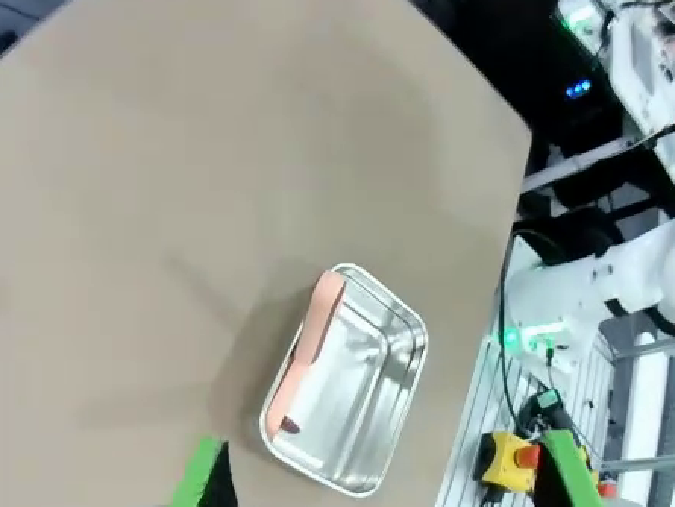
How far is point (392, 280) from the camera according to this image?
589 mm

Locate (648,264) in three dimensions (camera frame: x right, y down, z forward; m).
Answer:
(0.473, 0.011, 0.749)

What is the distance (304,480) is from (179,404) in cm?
13.1

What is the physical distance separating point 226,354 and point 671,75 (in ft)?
8.32

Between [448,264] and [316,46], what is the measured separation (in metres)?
0.31

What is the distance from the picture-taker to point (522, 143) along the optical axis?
846 millimetres

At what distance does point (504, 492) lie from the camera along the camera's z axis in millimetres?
755

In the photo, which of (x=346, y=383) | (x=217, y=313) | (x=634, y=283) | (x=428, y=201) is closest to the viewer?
(x=217, y=313)

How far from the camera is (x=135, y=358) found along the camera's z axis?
40.6 cm

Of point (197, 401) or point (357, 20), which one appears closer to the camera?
point (197, 401)

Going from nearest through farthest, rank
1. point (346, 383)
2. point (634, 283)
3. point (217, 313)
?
point (217, 313) < point (346, 383) < point (634, 283)

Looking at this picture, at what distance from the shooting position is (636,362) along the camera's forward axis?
1.10 m

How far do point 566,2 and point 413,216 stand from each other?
1.42m

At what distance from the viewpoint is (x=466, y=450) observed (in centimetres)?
77.9

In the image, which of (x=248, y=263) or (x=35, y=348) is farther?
(x=248, y=263)

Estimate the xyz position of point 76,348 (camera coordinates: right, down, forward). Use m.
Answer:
(-0.198, 0.068, 0.380)

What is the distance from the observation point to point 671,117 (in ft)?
6.27

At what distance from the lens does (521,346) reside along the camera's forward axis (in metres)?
0.90

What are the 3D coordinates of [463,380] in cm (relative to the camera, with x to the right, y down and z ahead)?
(14.3, 14.4, 60.7)

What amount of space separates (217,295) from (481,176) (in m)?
0.44

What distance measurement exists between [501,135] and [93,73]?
59.7 cm

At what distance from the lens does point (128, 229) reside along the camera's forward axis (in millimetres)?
435
